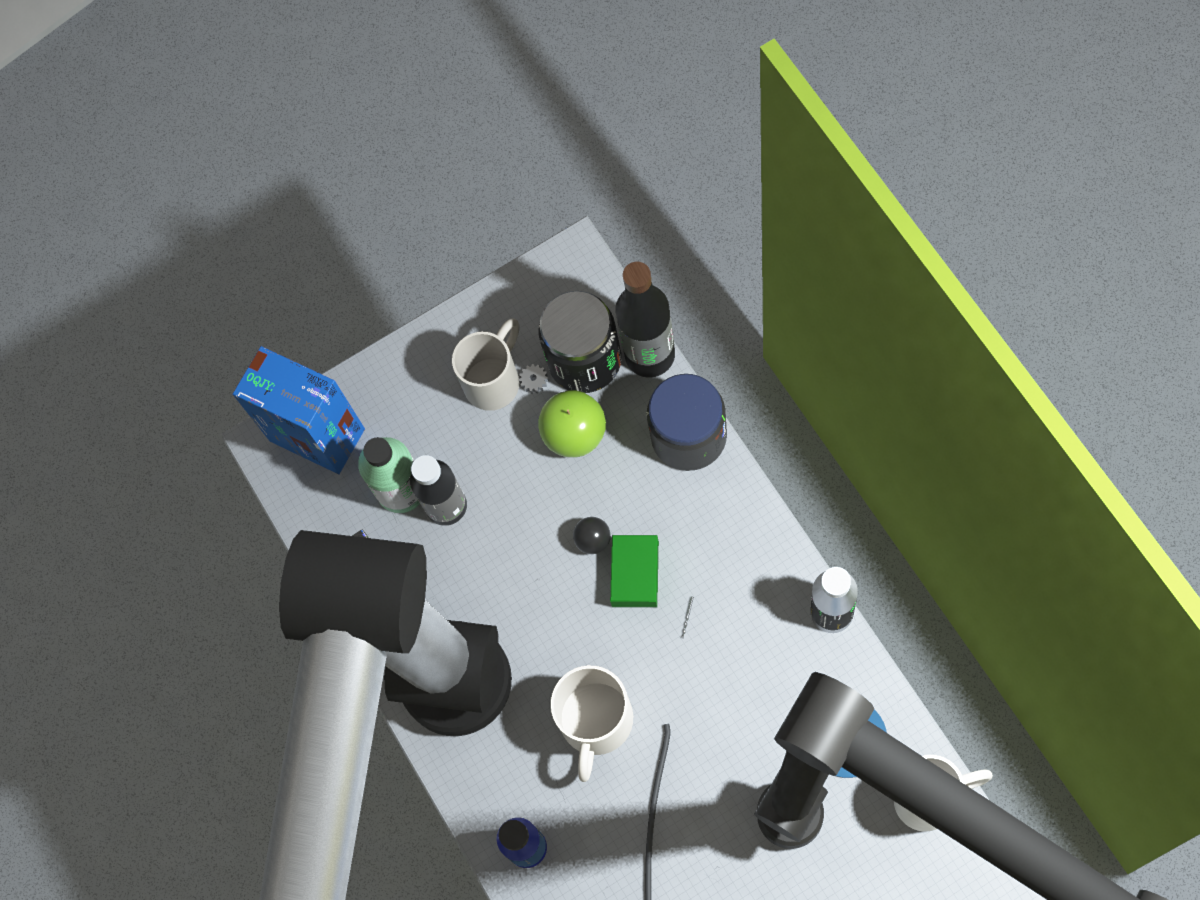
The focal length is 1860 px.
(1) Tell me the distance between the bottle at (388, 473) and the jar at (580, 341). Use a full sentence.
Solution: The straight-line distance between the bottle at (388, 473) and the jar at (580, 341) is 0.9 ft.
(2) Do you know how wide the jar at (580, 341) is? Use a full sentence.
Solution: A gripper closing on the jar at (580, 341) needs an opening of about 0.3 ft.
